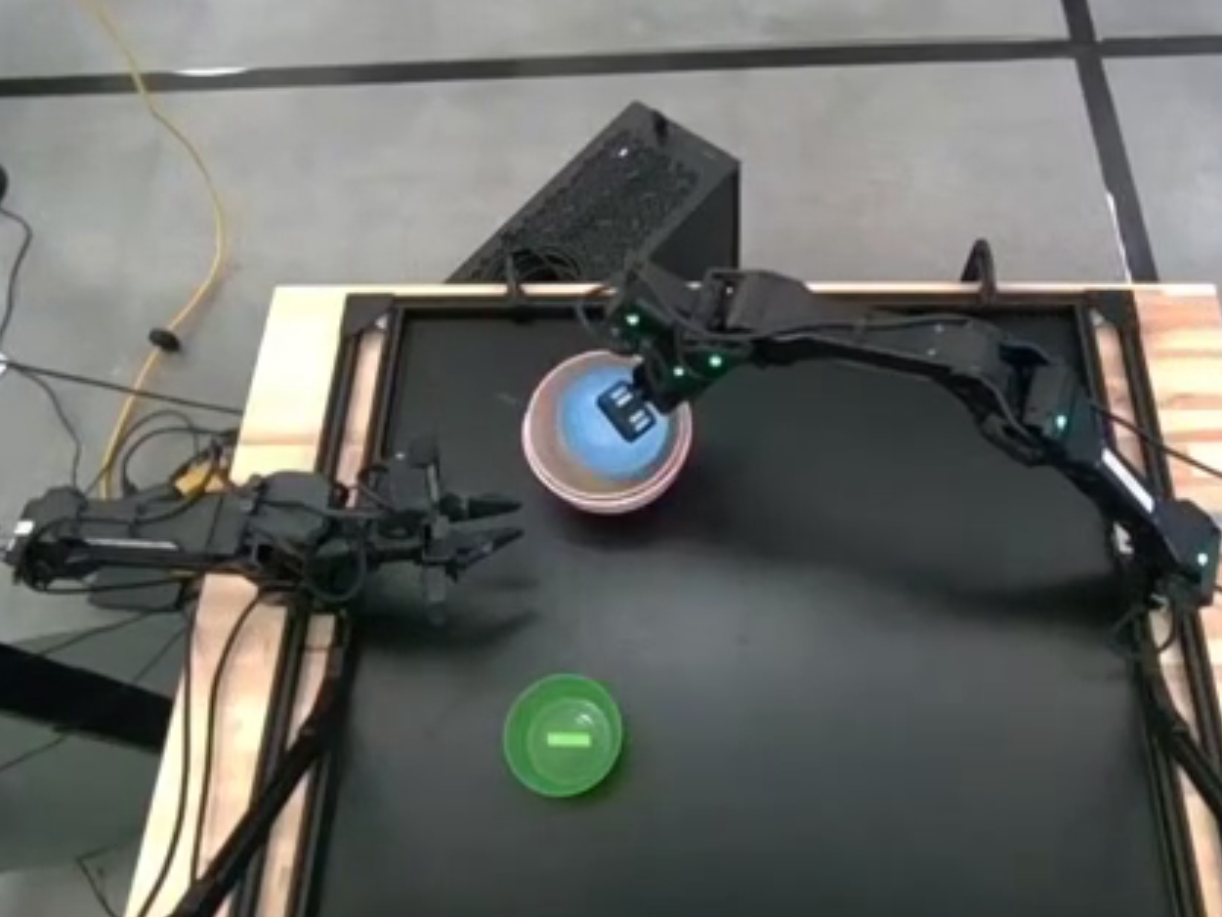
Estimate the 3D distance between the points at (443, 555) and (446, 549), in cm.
0.9
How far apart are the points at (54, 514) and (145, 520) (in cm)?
9.0
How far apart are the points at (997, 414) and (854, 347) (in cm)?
13.0
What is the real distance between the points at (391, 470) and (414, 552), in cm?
8.8
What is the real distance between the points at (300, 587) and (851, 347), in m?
0.585
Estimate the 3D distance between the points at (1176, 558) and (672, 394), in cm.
51.5
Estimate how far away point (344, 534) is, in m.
0.863
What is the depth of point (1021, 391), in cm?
79.2
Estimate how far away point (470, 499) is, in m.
0.920
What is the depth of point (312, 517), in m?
0.789
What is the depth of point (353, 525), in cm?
86.6
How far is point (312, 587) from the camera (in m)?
0.926
